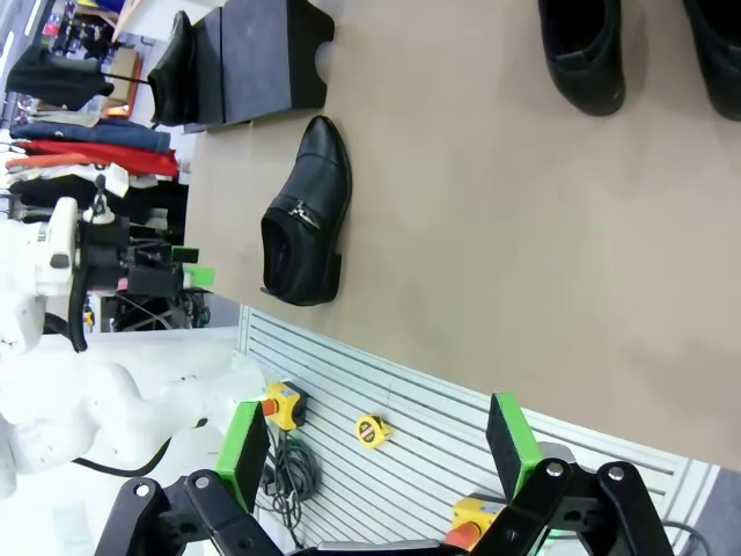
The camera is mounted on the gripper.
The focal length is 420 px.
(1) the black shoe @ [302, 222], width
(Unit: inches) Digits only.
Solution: 3.9
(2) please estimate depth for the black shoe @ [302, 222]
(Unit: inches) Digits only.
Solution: 21.0
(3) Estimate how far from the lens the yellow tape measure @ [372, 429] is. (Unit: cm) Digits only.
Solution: 70.8
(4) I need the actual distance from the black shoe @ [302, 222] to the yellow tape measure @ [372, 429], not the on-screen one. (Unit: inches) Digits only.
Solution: 15.2
